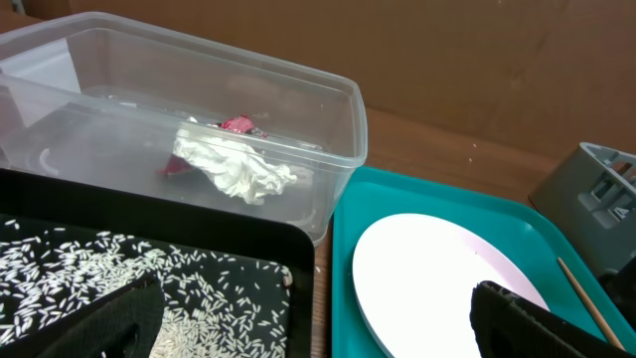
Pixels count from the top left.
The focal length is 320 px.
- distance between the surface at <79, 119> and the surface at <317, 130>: 256 mm
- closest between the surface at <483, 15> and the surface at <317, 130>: The surface at <317, 130>
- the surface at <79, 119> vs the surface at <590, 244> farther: The surface at <590, 244>
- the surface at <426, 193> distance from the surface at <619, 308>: 233 mm
